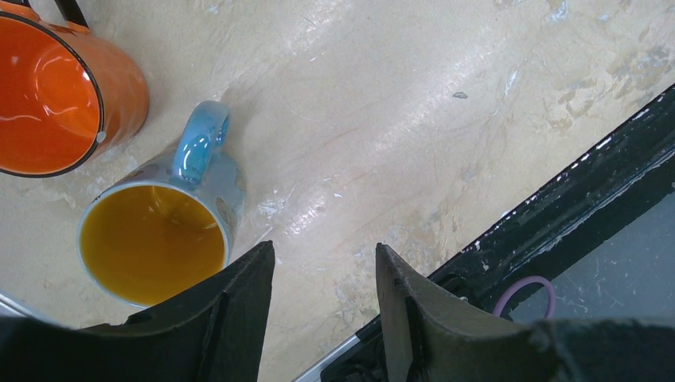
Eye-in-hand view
If the handle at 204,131 were in the middle of the frame, which direction, right or left, would the camera turn to put the orange mug at 73,91 there instead?
left
Cutting the print down the middle and keeping only the right piece, would you still have most of the handle?
no
